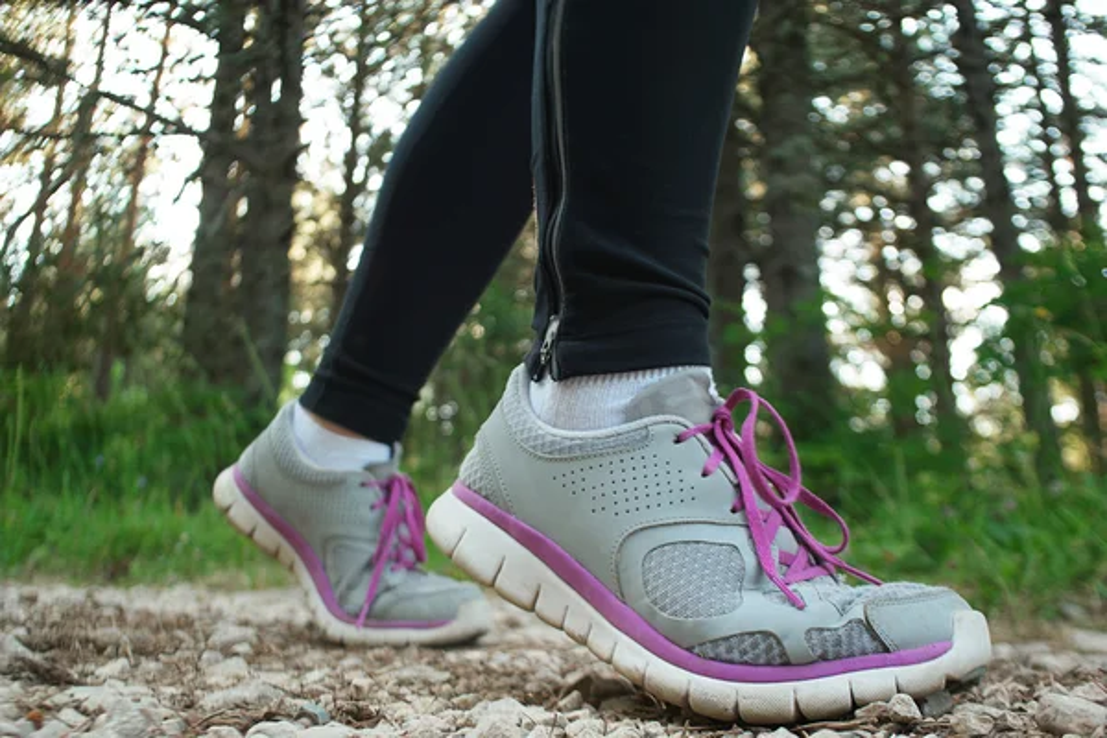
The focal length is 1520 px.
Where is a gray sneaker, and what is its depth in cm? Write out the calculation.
Pixel: (694, 563)
Edge pixels: (467, 458), (960, 679)
Size in the image = sqrt((960 - 467)**2 + (679 - 458)**2) = 540 px
Real size ~ 24.8 cm
Depth = focal length * real size / size in the image = 1520 * 24.8 / 540 = 69.8 cm
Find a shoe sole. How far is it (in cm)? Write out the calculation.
Pixel: (670, 679)
Edge pixels: (432, 535), (975, 674)
Size in the image = sqrt((975 - 432)**2 + (674 - 535)**2) = 561 px
Real size ~ 25.1 cm
Depth = focal length * real size / size in the image = 1520 * 25.1 / 561 = 68.0 cm
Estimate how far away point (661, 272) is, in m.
0.688
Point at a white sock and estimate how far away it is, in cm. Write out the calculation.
Pixel: (595, 397)
Edge pixels: (535, 410), (709, 371)
Size in the image = sqrt((709 - 535)**2 + (410 - 371)**2) = 178 px
Real size ~ 8.4 cm
Depth = focal length * real size / size in the image = 1520 * 8.4 / 178 = 71.7 cm
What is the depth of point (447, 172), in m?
0.843
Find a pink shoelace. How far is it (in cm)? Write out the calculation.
Pixel: (772, 497)
Edge pixels: (720, 408), (820, 576)
Size in the image = sqrt((820 - 720)**2 + (576 - 408)**2) = 196 px
Real size ~ 9.2 cm
Depth = focal length * real size / size in the image = 1520 * 9.2 / 196 = 71.3 cm
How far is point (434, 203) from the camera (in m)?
0.849
